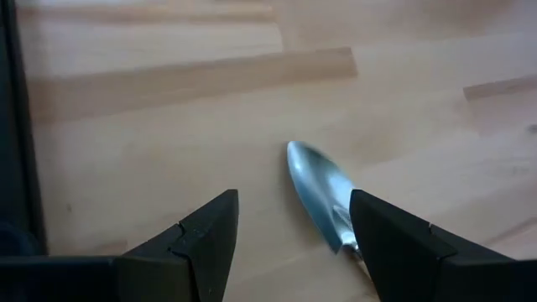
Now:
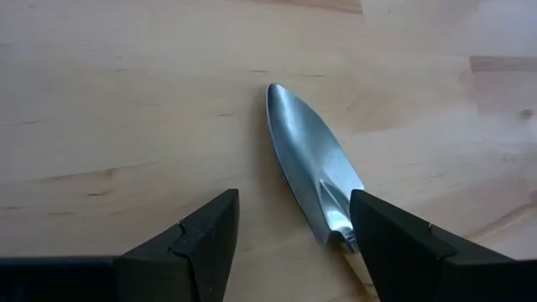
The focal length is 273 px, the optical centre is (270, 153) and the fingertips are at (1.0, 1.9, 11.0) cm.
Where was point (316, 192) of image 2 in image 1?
[329, 216]
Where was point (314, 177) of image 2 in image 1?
[327, 205]
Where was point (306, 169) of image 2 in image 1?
[321, 200]
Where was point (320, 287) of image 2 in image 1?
[337, 291]
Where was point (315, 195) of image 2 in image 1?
[329, 218]
